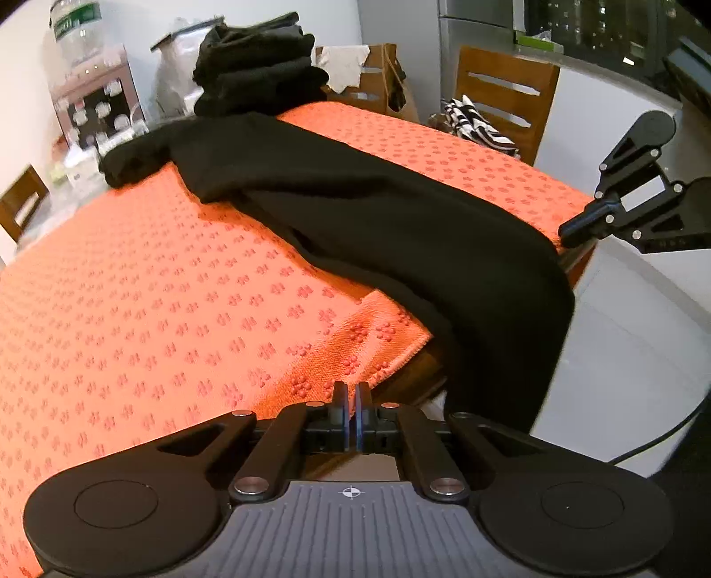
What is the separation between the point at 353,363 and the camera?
185mm

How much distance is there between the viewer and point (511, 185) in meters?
0.318

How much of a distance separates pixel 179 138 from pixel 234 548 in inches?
25.02

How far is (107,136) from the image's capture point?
711 mm

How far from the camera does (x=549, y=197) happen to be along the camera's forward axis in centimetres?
29.8

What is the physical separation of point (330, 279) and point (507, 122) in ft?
3.247

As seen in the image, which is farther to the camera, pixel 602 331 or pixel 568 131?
pixel 568 131

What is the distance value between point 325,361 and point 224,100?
60.8 centimetres

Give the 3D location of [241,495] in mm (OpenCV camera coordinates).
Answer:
(-23, 38, 58)

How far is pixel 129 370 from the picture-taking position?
19.5cm

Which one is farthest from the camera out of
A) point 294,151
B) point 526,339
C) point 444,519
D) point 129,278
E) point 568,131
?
point 568,131

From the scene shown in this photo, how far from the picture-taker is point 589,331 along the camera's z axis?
1.024m

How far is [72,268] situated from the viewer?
0.305 metres

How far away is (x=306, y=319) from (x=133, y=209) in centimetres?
36.3

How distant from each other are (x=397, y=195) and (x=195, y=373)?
7.70 inches

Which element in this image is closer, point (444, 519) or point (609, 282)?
point (444, 519)

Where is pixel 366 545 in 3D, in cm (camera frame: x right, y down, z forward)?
(0.3, 4.0, 4.6)

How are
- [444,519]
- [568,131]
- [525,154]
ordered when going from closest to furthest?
[444,519], [525,154], [568,131]

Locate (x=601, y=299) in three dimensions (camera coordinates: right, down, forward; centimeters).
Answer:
(107.0, -4.4, 112.4)

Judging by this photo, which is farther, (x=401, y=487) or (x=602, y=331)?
(x=602, y=331)

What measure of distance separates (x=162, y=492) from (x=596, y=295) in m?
1.546

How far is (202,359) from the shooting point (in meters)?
0.197

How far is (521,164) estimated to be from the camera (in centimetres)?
35.9
